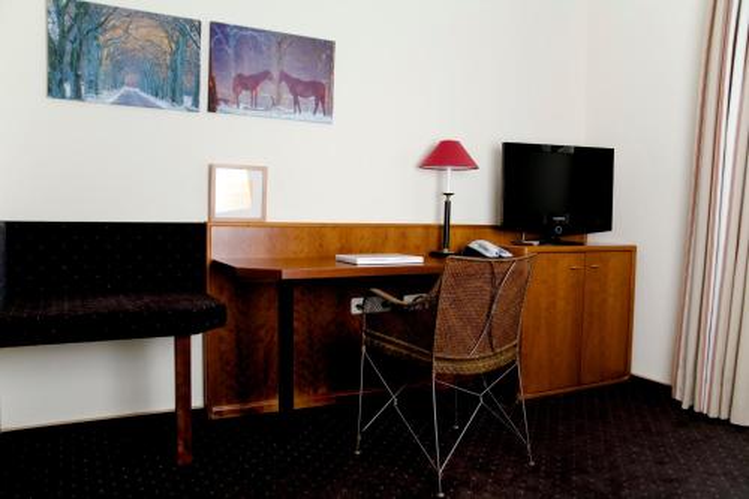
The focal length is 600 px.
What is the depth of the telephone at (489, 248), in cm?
297.1
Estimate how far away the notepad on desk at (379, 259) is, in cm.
262.9
